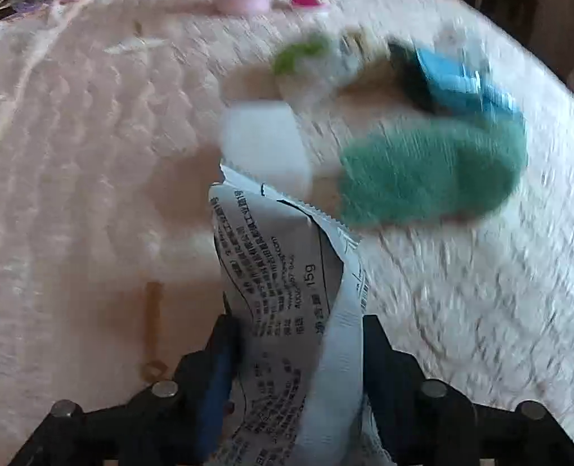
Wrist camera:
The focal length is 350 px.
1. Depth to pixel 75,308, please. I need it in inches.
5.5 in
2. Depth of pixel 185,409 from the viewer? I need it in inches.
2.8 in
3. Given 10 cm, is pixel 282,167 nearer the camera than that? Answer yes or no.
No
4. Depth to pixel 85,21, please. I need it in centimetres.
36.9 cm
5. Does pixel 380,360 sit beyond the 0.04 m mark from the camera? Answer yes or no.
Yes
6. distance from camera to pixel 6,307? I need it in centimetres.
13.6 cm
